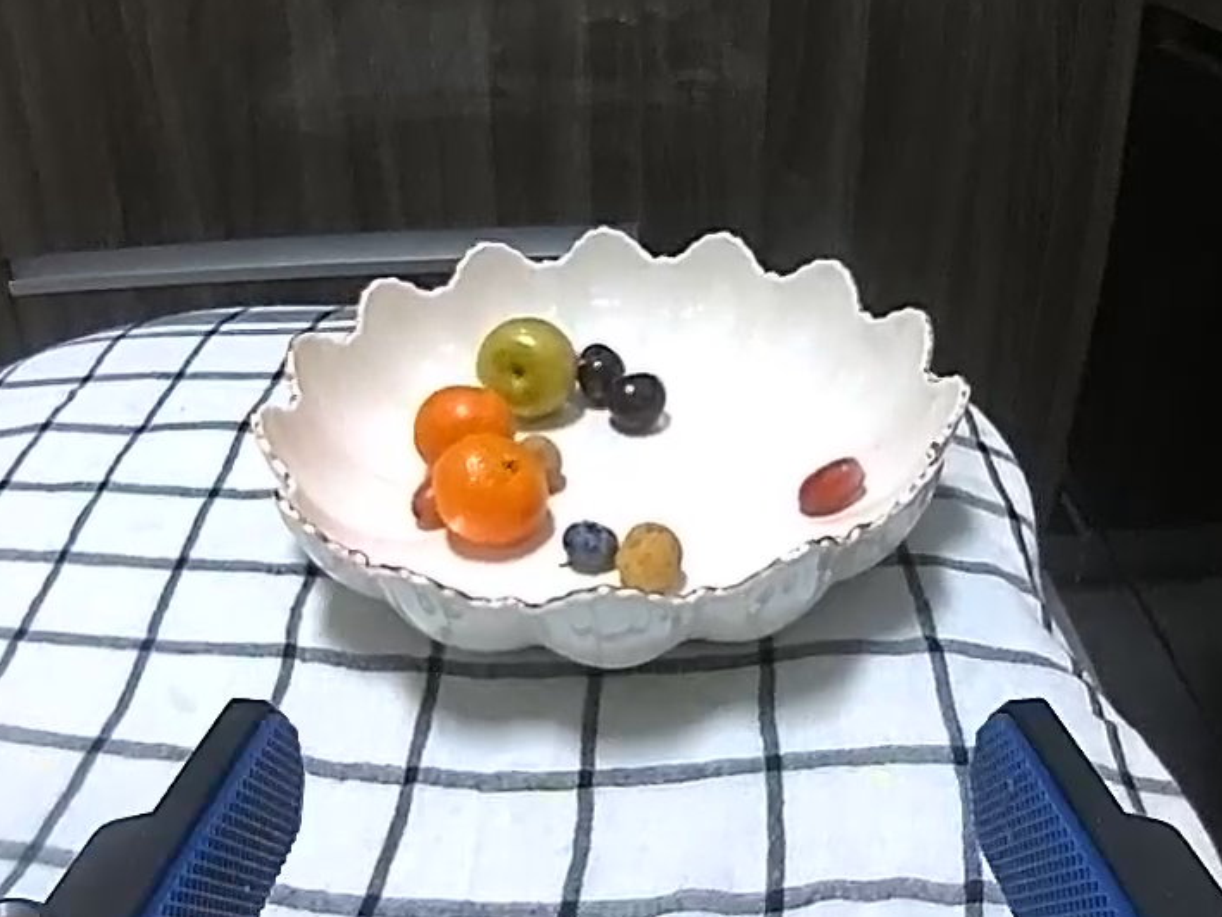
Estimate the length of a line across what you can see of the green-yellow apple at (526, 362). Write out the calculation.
Physical size ~ 4.9 cm
Edge pixels: (492, 329), (568, 402)
Size in the image = sqrt((568 - 492)**2 + (402 - 329)**2) = 105 px
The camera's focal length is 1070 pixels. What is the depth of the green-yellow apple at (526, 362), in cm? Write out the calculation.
Depth = focal length * physical size / size in the image = 1070 * 4.9 / 105 = 49.9 cm
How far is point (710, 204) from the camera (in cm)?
85.7
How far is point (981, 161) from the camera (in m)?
0.836
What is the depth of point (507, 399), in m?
0.496
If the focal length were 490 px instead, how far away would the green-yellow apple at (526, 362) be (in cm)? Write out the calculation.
Depth = focal length * physical size / size in the image = 490 * 4.9 / 105 = 22.9 cm
